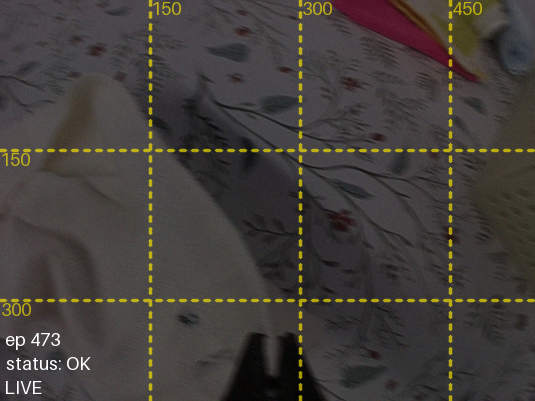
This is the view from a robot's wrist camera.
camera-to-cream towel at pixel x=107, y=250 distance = 15.7 cm.
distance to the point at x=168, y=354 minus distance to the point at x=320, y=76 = -5.4 cm.
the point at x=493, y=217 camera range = 17.5 cm.
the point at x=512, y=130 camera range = 17.6 cm.
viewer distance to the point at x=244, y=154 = 18.2 cm.
